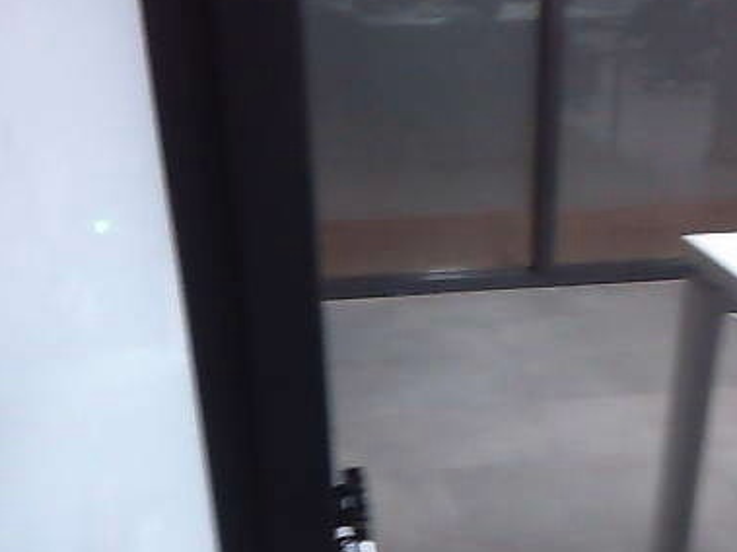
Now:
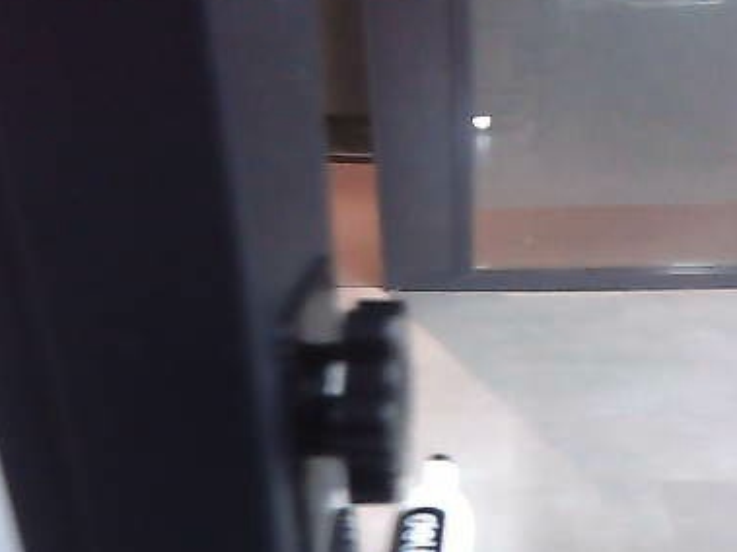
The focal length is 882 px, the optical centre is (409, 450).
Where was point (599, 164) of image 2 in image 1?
[358, 183]
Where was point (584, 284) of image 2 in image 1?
[355, 293]
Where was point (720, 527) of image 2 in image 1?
[495, 505]
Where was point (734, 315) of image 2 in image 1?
[487, 314]
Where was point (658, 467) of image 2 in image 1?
[439, 458]
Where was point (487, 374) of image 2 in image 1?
hidden
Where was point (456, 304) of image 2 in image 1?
hidden
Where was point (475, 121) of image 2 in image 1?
hidden
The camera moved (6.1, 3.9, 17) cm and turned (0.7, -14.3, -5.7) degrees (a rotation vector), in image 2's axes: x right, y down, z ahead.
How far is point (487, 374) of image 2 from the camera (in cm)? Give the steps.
Match in image 1: hidden, so can't triangulate
Estimated depth ≈ 216.2 cm
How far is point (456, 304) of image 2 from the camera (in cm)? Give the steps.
Match in image 1: hidden, so can't triangulate
Estimated depth ≈ 260.4 cm
